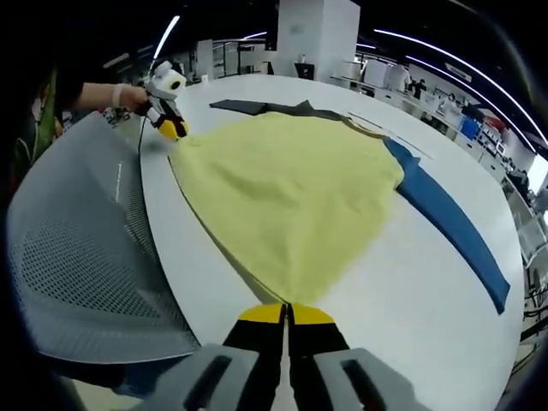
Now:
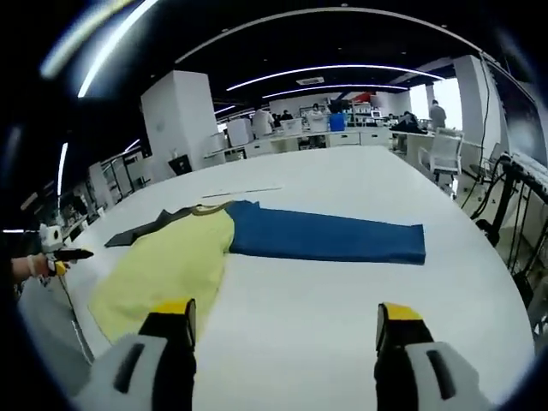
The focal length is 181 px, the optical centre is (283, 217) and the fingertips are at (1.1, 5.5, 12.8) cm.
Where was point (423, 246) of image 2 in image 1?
[504, 301]
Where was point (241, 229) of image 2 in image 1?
[409, 178]
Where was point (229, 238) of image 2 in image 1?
[400, 178]
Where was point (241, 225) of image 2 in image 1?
[409, 174]
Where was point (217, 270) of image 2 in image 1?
[386, 200]
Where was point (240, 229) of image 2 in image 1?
[408, 177]
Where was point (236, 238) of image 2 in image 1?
[404, 182]
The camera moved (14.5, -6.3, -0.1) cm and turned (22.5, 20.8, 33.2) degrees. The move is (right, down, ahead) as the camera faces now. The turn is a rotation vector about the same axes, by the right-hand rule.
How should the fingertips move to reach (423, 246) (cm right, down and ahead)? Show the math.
In image 1: (504, 301)
Lens distortion: too large to triangulate
Depth by eye: about 19.4 cm
Right of the camera: about 19.5 cm
Down from the camera: about 4.0 cm
From the fingertips = (right, down, depth) - fingertips = (19.5, 4.0, 19.4) - (1.1, 5.5, 12.8) = (18.4, -1.5, 6.6) cm
Between the fingers? no
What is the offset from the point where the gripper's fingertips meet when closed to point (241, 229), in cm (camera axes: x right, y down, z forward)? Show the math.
In image 1: (409, 178)
Lens distortion: too large to triangulate
Depth by eye: about 32.6 cm
Right of the camera = (x - centre x) * depth / focal length = (241 - 283) * 32.6 / 181 = -7.6 cm
Down from the camera = (y - centre y) * depth / focal length = (229 - 217) * 32.6 / 181 = 2.2 cm
From the fingertips = (right, down, depth) - fingertips = (-7.6, 2.2, 32.6) - (1.1, 5.5, 12.8) = (-8.7, -3.3, 19.8) cm
Between the fingers? no
